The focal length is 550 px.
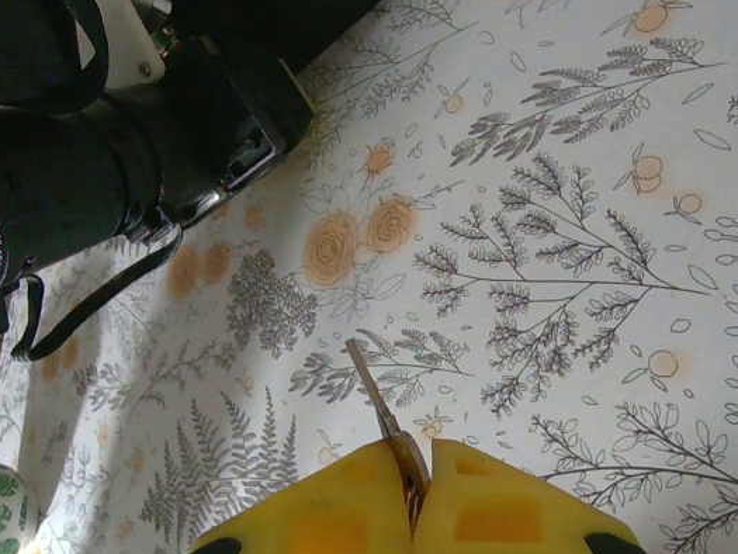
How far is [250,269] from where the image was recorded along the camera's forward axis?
0.34 meters

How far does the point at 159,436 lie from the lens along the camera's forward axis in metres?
0.37

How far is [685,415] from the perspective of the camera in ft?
0.55

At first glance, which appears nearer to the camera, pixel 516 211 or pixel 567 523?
pixel 567 523

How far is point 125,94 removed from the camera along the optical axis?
228 mm

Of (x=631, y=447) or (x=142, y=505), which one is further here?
(x=142, y=505)

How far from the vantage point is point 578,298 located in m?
0.20

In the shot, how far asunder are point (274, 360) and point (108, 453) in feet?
0.63

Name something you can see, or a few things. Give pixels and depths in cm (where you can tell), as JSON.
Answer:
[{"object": "smooth printed table cover", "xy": [584, 211], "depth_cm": 20.3}, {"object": "key", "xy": [377, 401]}]

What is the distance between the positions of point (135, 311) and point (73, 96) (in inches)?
10.77

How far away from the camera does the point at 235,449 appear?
315 millimetres

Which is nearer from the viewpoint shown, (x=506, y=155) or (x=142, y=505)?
(x=506, y=155)

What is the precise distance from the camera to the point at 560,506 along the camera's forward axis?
69 millimetres

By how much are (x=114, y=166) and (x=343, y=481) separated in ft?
0.55

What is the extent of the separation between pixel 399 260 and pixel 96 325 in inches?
12.66

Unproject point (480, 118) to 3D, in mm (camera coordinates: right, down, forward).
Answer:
(50, -72, 245)

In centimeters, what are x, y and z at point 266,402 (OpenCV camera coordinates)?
(-5.6, 6.8, 30.5)

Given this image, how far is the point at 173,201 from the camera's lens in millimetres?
234
